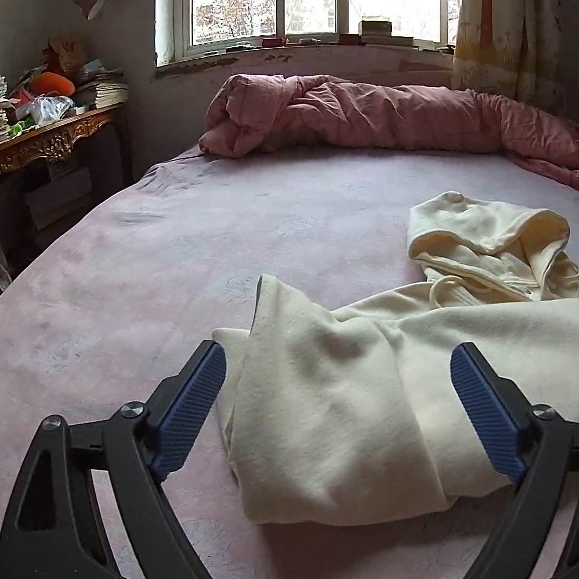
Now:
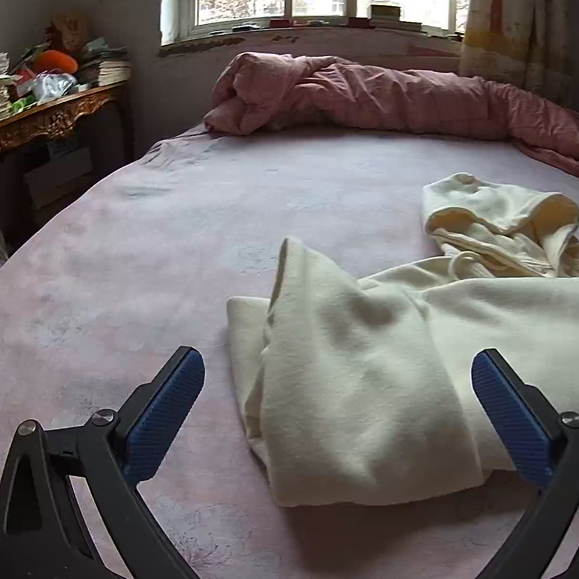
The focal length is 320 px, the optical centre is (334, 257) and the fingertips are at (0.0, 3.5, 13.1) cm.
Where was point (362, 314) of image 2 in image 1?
[330, 349]
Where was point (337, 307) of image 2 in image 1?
[305, 343]
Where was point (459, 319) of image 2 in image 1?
[432, 348]
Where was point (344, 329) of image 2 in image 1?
[313, 364]
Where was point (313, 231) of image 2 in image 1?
[298, 259]
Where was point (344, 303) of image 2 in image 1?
[312, 339]
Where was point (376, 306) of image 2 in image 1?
[344, 341]
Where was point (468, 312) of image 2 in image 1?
[441, 341]
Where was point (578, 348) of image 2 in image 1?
[553, 375]
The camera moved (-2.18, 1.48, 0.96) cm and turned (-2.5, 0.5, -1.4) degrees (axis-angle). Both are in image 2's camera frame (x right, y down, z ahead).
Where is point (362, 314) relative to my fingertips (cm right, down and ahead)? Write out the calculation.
In image 1: (330, 349)
Lens distortion: small
Corrected for the turn = (330, 349) rotated by (2.5, -0.5, 1.4) degrees = (325, 334)
Shift in x = 325 - 362 = -37 px
Pixels from centre = 325 - 334 = -9 px
Depth = (focal length * move right - pixels from centre * move ahead) / shift = (320 * (-2.18) - (-9) * 0.96) / (-37) = (-697.6 - (-8.64)) / (-37) = -688.96 / (-37) = 18.6 cm
Right of the camera = (x - centre x) * depth / focal length = (362 - 334) * 18.6 / 320 = 1.6 cm
Down from the camera = (y - centre y) * depth / focal length = (314 - 257) * 18.6 / 320 = 3.3 cm
Offset = (right, down, depth) - fingertips = (1.6, 3.3, 18.6) - (0.0, 3.5, 13.1) = (1.6, -0.2, 5.5) cm
Would the fingertips close on that exact spot? no
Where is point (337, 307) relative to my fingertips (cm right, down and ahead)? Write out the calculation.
In image 1: (305, 343)
Lens distortion: small
Corrected for the turn = (305, 343) rotated by (2.5, -0.5, 1.4) degrees = (301, 328)
Shift in x = 301 - 337 = -36 px
Pixels from centre = 301 - 334 = -33 px
Depth = (focal length * move right - pixels from centre * move ahead) / shift = (320 * (-2.18) - (-33) * 0.96) / (-36) = (-697.6 - (-31.68)) / (-36) = -665.92 / (-36) = 18.5 cm
Right of the camera = (x - centre x) * depth / focal length = (337 - 334) * 18.5 / 320 = 0.2 cm
Down from the camera = (y - centre y) * depth / focal length = (307 - 257) * 18.5 / 320 = 2.9 cm
Offset = (right, down, depth) - fingertips = (0.2, 2.9, 18.5) - (0.0, 3.5, 13.1) = (0.2, -0.6, 5.4) cm
Would the fingertips close on that exact spot? no
